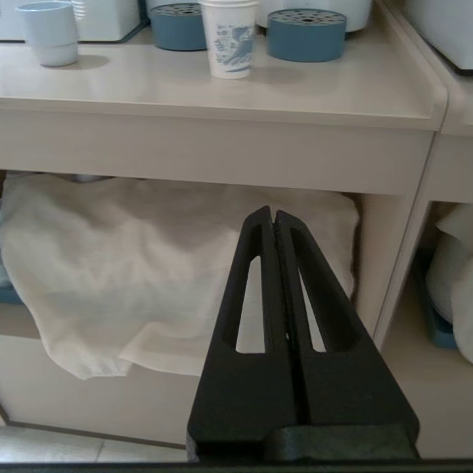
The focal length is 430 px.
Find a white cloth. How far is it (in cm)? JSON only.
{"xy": [117, 244], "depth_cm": 80.6}
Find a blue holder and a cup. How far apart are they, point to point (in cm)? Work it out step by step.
Blue holder: pixel (307, 30), depth: about 61.1 cm
Cup: pixel (231, 51), depth: about 54.7 cm
Difference across the image: about 12.0 cm
Depth difference = 61.1 - 54.7 = 6.4 cm
Total distance = sqrt(difference across the image^2 + depth difference^2) = sqrt(12.0^2 + 6.4^2) = 13.6 cm
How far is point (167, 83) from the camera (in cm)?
56.4
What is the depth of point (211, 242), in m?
0.771
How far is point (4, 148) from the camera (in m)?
0.575
